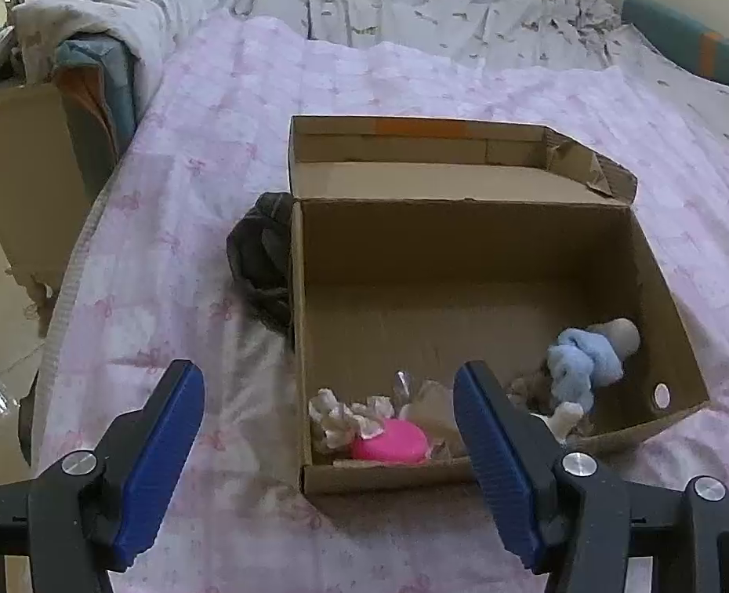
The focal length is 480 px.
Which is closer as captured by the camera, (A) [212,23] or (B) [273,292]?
(B) [273,292]

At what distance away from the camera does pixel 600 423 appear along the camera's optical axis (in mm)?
359

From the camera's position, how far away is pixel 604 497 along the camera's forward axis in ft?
0.23

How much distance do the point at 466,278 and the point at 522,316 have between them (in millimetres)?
62

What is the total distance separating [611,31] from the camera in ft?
4.08

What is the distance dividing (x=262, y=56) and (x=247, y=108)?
19.4 centimetres

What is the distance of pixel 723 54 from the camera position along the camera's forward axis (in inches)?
36.52

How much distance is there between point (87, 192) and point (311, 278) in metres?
0.38

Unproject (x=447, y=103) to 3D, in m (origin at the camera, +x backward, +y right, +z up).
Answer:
(-0.723, 0.137, 0.306)

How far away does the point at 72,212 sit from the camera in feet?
2.59

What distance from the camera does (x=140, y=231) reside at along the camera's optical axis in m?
0.44

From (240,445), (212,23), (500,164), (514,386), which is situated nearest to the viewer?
(240,445)

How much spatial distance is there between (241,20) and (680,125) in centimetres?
90.8

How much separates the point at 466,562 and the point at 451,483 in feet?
0.18

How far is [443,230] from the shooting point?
359 mm

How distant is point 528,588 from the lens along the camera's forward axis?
0.26m

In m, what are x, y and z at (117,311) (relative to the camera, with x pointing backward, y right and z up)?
(-0.393, -0.219, -0.018)

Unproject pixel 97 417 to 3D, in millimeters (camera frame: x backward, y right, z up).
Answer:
(-327, -204, -100)

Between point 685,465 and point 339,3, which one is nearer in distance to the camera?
point 685,465

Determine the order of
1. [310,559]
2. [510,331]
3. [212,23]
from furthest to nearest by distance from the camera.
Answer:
[212,23] > [510,331] > [310,559]

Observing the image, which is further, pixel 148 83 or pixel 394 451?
pixel 148 83

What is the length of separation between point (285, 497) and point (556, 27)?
5.053 ft

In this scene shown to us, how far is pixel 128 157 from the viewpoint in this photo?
1.592 feet
